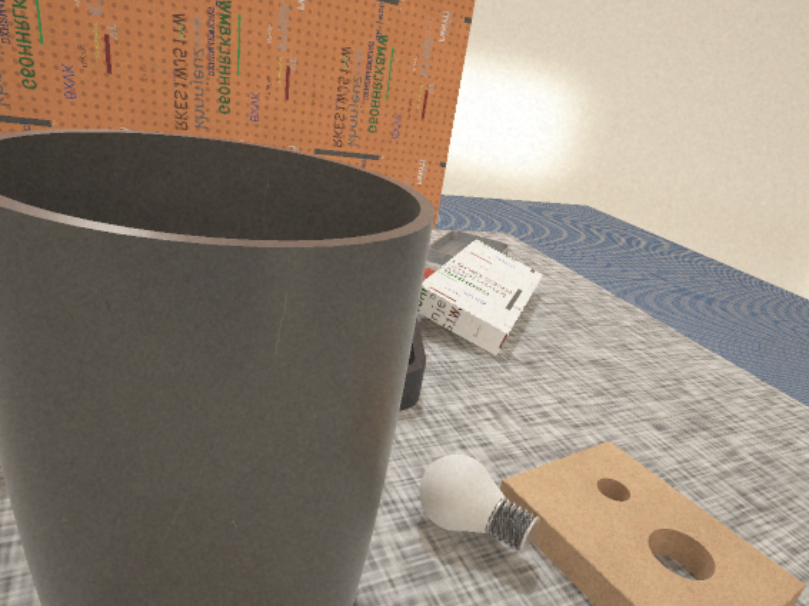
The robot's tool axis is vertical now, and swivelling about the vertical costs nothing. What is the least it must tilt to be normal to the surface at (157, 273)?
approximately 90 deg
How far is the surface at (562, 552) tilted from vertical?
approximately 0 deg
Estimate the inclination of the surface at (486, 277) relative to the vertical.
approximately 76 deg
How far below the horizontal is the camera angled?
approximately 22 deg
